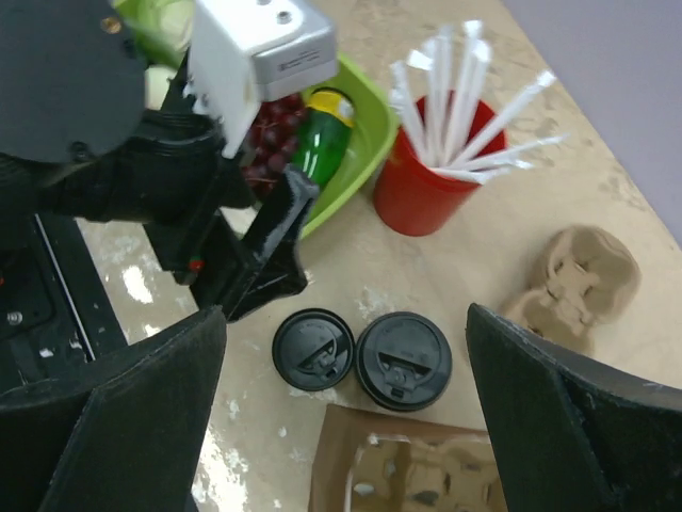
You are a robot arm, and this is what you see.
Which is farther away in this picture, the surface at 263,212 or the surface at 496,449?
[1] the surface at 496,449
[2] the surface at 263,212
[2]
how far away is the surface at 178,440 from the camera in this shot
[1] 21.1 centimetres
[2] 10.6 centimetres
[2]
how far away is the surface at 501,363 from the camera in this shot
[1] 22.9 centimetres
[2] 11.4 centimetres
[3] 5.6 centimetres
[4] 46.1 centimetres
[2]
Could you estimate how far the surface at 482,267 is from the camera?
[1] 33.5 centimetres
[2] 53.9 centimetres
[2]
Give the depth of the surface at 161,362 relative to the camera.
[1] 9.6 centimetres
[2] 46.0 centimetres
[3] 21.0 centimetres
[1]
